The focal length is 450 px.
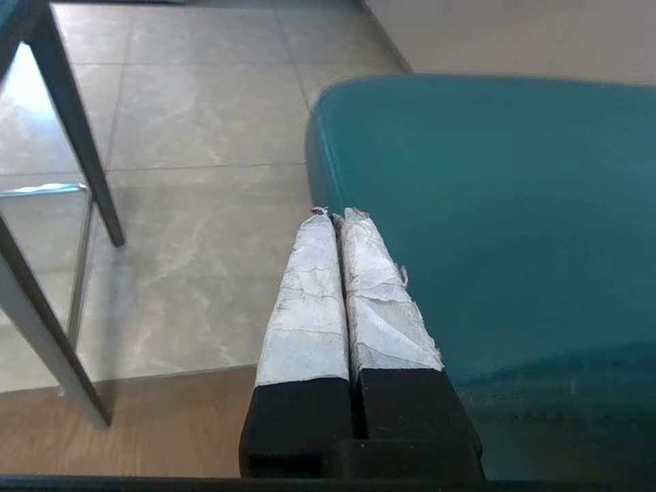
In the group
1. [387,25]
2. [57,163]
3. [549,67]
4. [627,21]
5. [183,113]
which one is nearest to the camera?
[627,21]

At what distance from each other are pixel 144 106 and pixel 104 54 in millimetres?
385

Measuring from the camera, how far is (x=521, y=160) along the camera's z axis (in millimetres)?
346

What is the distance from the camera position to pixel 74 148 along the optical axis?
76.6 centimetres

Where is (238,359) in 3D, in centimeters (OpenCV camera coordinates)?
(-17.8, 22.3, 85.6)

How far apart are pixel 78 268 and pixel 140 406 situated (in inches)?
12.03

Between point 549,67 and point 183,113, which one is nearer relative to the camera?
point 549,67

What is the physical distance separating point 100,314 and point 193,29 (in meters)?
1.351

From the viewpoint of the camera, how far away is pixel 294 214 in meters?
1.148

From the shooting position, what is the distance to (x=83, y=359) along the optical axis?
2.641 feet

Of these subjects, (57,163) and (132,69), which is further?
(132,69)

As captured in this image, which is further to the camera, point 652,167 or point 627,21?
point 627,21

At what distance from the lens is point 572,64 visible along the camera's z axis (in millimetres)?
878

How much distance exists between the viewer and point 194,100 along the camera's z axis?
142.5 cm

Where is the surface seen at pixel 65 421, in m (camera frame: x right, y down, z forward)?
(-0.456, 0.307, 0.727)

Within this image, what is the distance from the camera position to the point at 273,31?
1830 mm

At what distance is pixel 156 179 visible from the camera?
1.158 meters

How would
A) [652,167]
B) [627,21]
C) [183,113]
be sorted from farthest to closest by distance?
[183,113] > [627,21] > [652,167]

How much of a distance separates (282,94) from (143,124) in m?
0.481

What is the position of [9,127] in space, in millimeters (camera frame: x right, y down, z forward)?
(-928, -347, 1217)

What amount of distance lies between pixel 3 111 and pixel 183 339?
995mm

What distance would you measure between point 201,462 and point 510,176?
2.198 ft

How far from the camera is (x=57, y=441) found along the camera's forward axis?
2.318 feet
